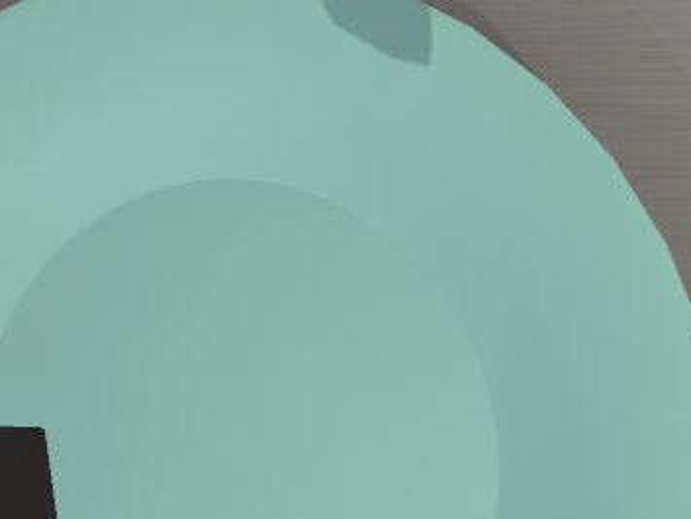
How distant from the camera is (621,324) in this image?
9.37 inches

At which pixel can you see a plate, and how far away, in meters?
(255, 343), 0.279 meters

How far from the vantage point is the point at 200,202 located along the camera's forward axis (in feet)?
0.929

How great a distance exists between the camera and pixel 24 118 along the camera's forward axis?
285 mm

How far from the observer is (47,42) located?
0.277 m

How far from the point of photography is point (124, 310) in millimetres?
290

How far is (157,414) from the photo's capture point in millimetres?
288
